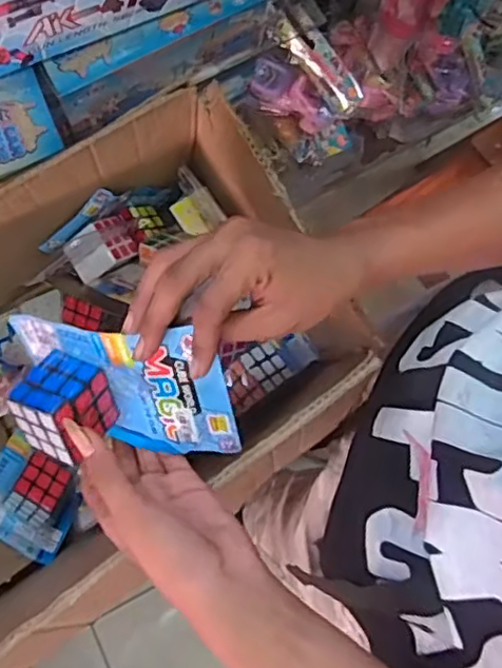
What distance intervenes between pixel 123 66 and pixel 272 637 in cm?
57.9

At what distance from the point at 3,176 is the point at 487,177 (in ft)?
1.55

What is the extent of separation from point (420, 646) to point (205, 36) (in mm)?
626

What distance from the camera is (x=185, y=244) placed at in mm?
406

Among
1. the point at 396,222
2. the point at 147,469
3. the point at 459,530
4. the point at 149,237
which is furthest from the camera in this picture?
the point at 149,237

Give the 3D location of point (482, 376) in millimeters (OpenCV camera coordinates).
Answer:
(134, 21, 410)

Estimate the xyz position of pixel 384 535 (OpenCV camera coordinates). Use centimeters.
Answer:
(8.8, 13.5, 48.8)

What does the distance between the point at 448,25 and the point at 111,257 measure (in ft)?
2.66

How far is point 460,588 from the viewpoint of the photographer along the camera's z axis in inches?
15.33

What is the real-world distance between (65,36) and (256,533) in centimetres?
67.4

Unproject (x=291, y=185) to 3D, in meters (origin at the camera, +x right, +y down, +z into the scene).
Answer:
(0.094, -0.358, 1.495)

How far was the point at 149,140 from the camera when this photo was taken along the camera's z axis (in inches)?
23.29

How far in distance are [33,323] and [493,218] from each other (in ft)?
1.09

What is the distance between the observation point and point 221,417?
0.46 m

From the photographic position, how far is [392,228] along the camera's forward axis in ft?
1.45

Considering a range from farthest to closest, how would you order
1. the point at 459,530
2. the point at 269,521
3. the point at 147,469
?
the point at 269,521
the point at 147,469
the point at 459,530

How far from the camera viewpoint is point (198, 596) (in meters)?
0.41

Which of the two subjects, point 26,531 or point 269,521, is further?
point 269,521

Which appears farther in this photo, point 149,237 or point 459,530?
point 149,237

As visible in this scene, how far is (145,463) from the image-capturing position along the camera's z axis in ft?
1.64

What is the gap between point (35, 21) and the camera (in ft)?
1.86

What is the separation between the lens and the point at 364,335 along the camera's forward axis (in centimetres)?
55.1
